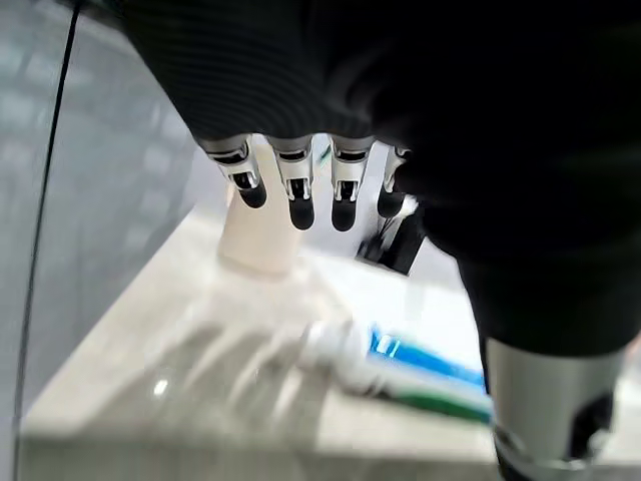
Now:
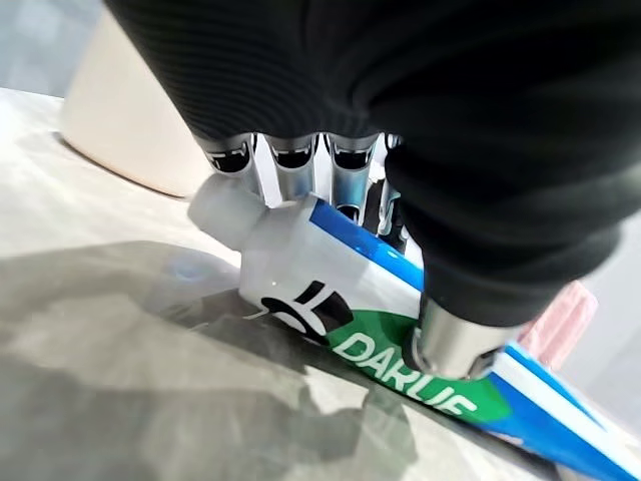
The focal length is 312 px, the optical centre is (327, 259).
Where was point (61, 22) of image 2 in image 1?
[177, 166]
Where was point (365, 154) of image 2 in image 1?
on the gripper
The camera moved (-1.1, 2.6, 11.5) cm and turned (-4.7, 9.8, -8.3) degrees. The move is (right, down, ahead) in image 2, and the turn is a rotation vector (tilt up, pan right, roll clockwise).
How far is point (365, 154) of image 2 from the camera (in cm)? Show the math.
Match in image 1: it moves with the camera, so can't triangulate
Depth ≈ 12.4 cm
